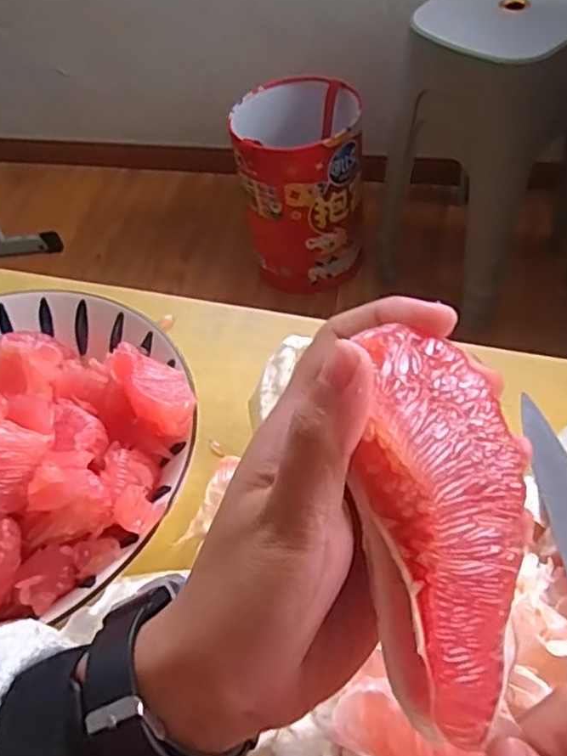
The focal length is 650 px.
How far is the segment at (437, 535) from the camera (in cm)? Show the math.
Edge pixels: (445, 339), (429, 734)
Real size ≈ 11.4 cm
Size in the image = sqrt((445 - 429)^2 + (734 - 339)^2) = 395 px
Depth = focal length * real size / size in the image = 650 * 11.4 / 395 = 18.8 cm
